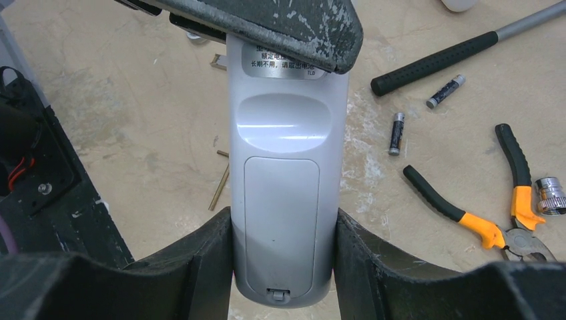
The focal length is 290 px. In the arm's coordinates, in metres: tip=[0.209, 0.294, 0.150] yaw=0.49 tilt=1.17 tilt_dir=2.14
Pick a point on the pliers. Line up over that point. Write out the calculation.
Pliers: at (523, 248)
Spot straight below the gripper: (284, 215)
Gap right in the image ≈ 0.167 m
Gap up in the image ≈ -0.012 m
Image right, in the arm's axes = (cos(yaw), sin(yaw)) = (cos(0.49), sin(0.49)) = (0.882, 0.471)
Image up, in the arm's axes = (-sin(yaw), cos(yaw)) = (-0.471, 0.882)
Move = gap right × image right + gap up × image up = 0.167 × (0.882, 0.471) + (-0.012) × (-0.471, 0.882) = (0.153, 0.068) m
New position = tip + move = (0.209, 0.294) + (0.153, 0.068) = (0.362, 0.362) m
Length of the move = √(0.153² + 0.068²) = 0.167 m
Already lined up (within 0.02 m)? 0.167 ≥ 0.02, so no
